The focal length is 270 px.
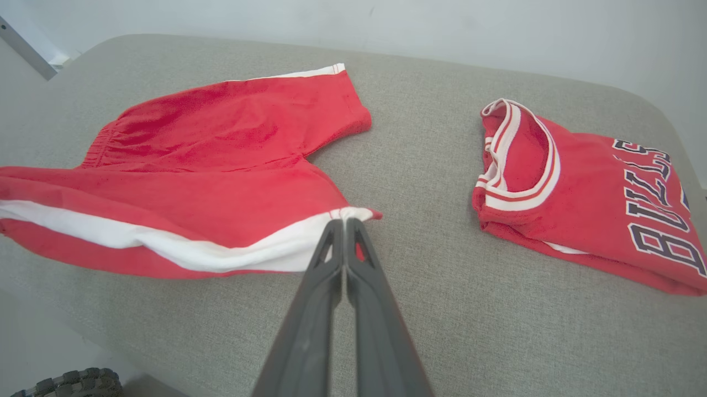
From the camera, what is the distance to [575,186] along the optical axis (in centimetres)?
24.5

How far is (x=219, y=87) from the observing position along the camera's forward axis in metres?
0.360

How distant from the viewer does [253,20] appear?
0.605 metres

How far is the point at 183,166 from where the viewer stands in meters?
0.296

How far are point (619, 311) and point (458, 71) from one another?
0.355 m

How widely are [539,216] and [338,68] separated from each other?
32.8 centimetres

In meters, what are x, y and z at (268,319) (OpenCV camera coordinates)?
(-0.076, 0.090, 0.240)

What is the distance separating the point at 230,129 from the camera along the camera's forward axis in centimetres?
32.5

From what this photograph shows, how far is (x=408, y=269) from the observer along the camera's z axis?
0.818 feet

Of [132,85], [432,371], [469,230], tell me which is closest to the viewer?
[432,371]

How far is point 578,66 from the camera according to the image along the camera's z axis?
48.3cm

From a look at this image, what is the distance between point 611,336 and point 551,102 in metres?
0.296

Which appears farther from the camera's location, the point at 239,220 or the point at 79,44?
the point at 79,44

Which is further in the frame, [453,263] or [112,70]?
[112,70]

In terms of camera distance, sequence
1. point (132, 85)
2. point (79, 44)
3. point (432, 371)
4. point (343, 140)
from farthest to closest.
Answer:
point (79, 44) > point (132, 85) > point (343, 140) > point (432, 371)

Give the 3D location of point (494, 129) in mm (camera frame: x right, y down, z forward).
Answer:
(156, -99, 296)

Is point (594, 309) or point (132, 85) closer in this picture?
point (594, 309)

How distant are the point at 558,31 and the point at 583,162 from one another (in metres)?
0.357

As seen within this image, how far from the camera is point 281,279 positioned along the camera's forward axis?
0.253 meters

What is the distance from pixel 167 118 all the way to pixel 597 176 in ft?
1.590

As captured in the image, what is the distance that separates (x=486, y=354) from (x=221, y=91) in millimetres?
429

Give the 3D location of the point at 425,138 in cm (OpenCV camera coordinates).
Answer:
(8.5, -9.6, 32.1)

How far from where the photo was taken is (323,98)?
14.12 inches
